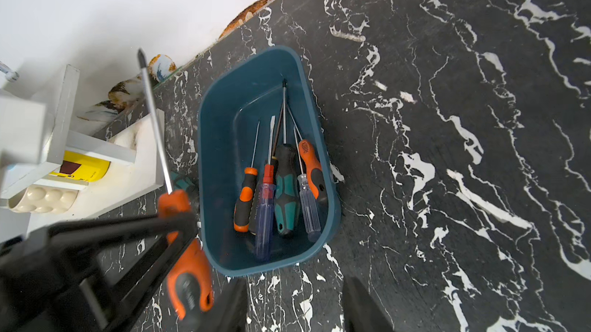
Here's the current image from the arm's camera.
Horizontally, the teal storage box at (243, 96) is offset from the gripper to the left.
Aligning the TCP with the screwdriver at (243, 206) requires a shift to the left.
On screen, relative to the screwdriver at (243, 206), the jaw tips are lower.
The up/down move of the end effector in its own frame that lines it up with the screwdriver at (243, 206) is 117 millimeters down.
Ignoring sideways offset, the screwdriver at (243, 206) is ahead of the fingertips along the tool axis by 194 millimeters.
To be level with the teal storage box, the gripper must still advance 311 millimeters.
